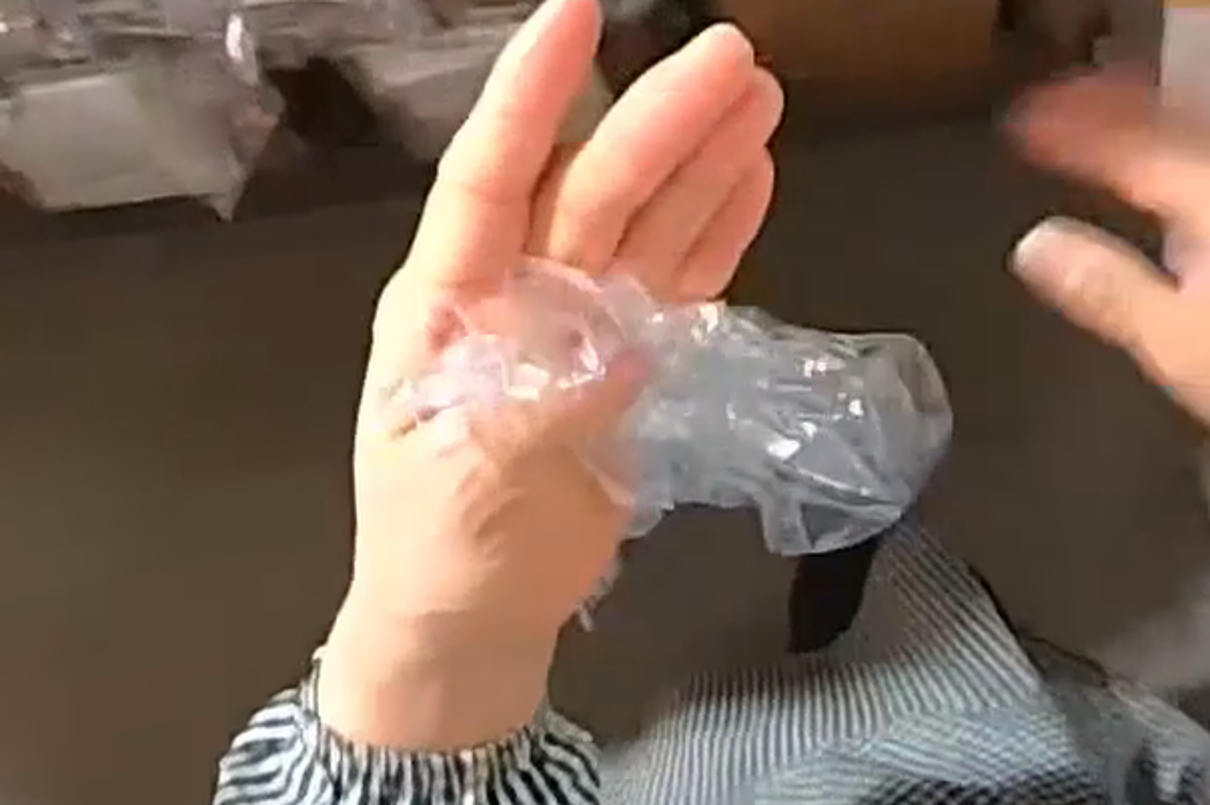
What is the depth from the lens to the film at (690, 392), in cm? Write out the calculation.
Edge pixels: (406, 381), (925, 484)
True size across the view ≈ 13.6 cm
Size in the image = √((925 − 406)² + (484 − 381)²) = 529 px
Focal length ≈ 1350 px
Depth = focal length × true size ÷ size in the image = 1350 × 13.6 ÷ 529 = 34.7 cm
